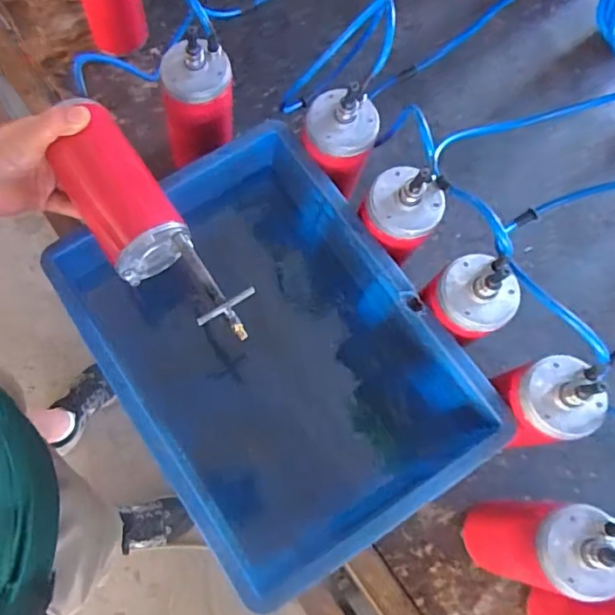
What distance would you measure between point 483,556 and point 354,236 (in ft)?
1.185

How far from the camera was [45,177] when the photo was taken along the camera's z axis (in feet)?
1.727

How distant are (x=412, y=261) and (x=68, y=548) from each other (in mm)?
551

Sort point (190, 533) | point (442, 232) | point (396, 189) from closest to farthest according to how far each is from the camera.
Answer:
point (396, 189), point (442, 232), point (190, 533)

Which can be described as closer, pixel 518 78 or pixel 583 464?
pixel 583 464

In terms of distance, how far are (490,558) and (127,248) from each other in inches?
18.89

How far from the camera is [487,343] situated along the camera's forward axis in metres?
0.717

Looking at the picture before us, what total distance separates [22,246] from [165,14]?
0.885 meters

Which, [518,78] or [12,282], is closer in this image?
[518,78]

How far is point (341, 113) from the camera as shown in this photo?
0.562 m

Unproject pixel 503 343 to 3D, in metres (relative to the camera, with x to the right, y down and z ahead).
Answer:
(0.236, 0.046, 0.712)

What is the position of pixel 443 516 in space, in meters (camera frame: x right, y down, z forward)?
(0.150, 0.236, 0.636)

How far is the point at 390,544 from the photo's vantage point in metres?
0.617

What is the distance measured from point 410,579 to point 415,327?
0.283 m

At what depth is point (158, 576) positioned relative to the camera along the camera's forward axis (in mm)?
1244

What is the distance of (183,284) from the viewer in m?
0.665

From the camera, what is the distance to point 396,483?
544 mm

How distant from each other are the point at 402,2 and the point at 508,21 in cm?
18.1

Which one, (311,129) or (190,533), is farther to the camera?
(190,533)

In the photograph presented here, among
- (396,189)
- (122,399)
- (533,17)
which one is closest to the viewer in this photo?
(122,399)

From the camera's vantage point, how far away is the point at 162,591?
1240 millimetres

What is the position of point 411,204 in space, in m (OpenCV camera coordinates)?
(0.097, -0.099, 0.550)

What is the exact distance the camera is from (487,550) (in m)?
0.578
